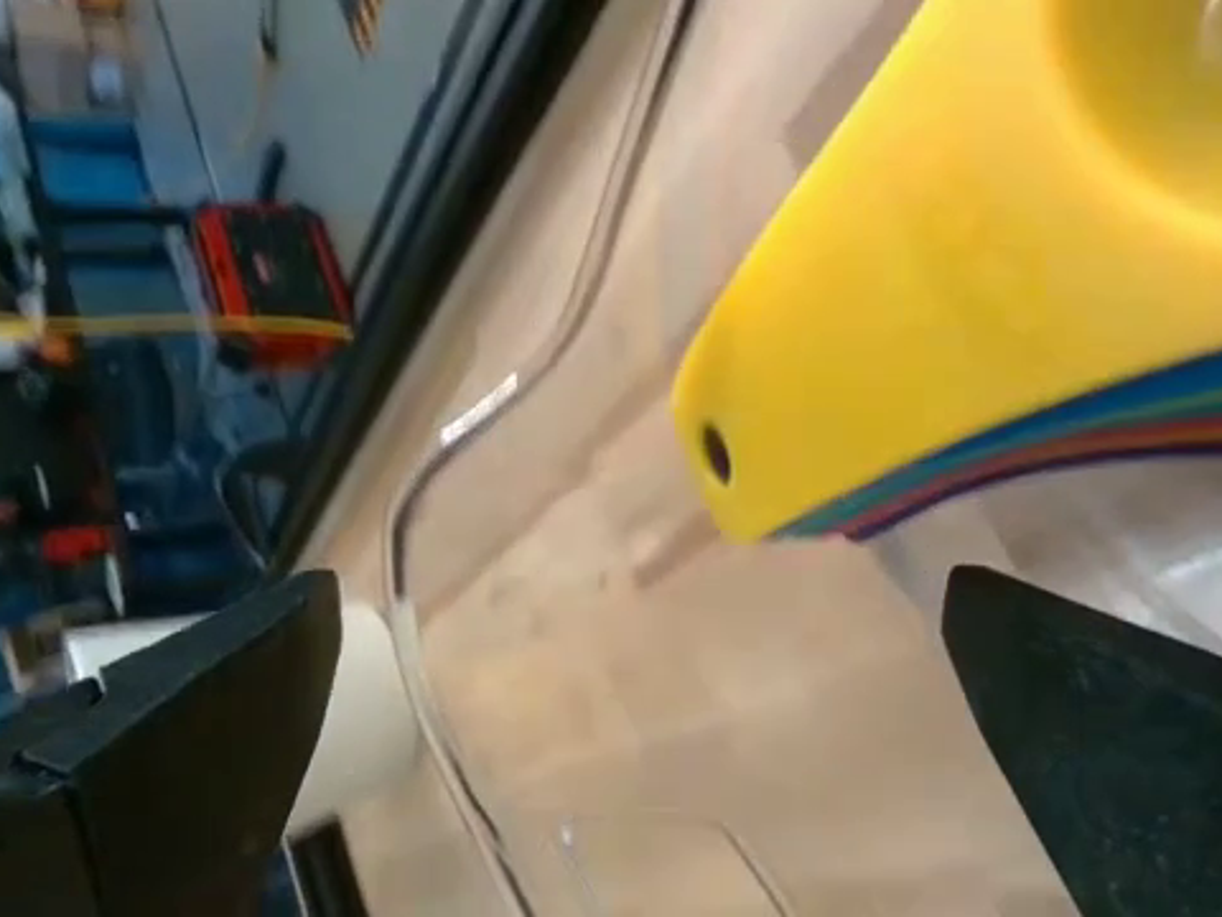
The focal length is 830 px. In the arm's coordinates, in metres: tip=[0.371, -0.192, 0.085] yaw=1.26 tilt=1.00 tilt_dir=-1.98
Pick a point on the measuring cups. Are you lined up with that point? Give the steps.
Measuring cups: at (966, 284)
Where the gripper would land, going straight down: (1025, 487)
Gap right in the image: about 0.030 m, ignoring height (the point only appears left of the landing spot because of the viewpoint)
Gap up in the image: about 0.042 m
Image right, in the arm's axes = (cos(yaw), sin(yaw)) = (cos(1.26), sin(1.26)) = (0.306, 0.952)
Image up, in the arm's axes = (-sin(yaw), cos(yaw)) = (-0.952, 0.306)
Move = gap right * image right + gap up * image up = 0.030 * (0.306, 0.952) + 0.042 * (-0.952, 0.306) = (-0.031, 0.041) m
Goal = tip + move = (0.371, -0.192) + (-0.031, 0.041) = (0.340, -0.151) m
Length of the move = sqrt((-0.031)^2 + 0.041^2) = 0.051 m
Lined up (within 0.02 m)? 0.051 >= 0.02, so no
